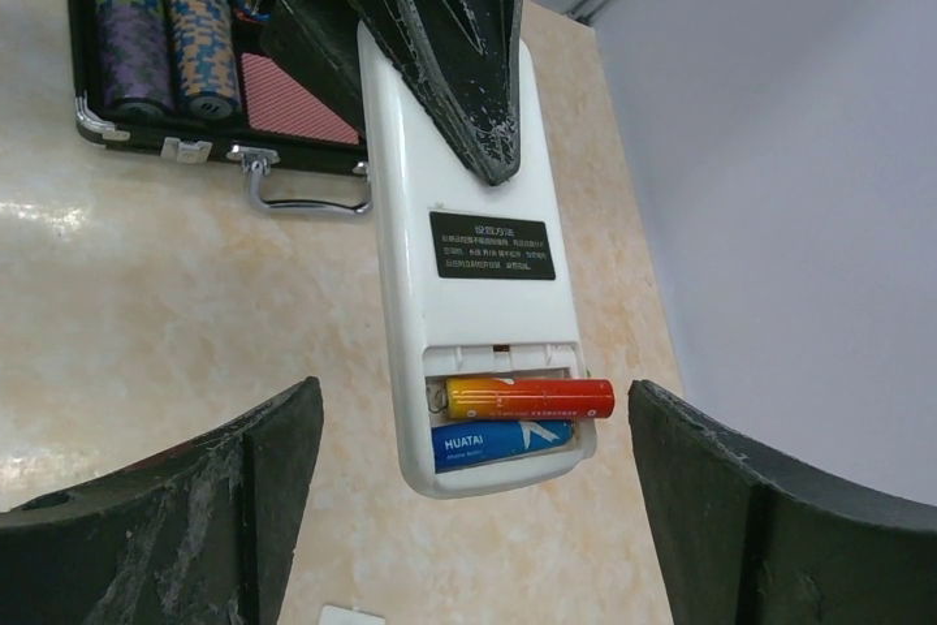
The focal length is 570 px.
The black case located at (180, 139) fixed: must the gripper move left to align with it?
Yes

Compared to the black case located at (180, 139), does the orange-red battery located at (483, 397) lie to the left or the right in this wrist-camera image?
Right

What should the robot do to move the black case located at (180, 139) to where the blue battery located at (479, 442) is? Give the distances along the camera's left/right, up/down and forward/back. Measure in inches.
Right by 7.9 inches, down by 5.7 inches, back by 9.2 inches

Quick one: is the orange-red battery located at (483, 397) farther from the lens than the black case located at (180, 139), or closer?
Closer

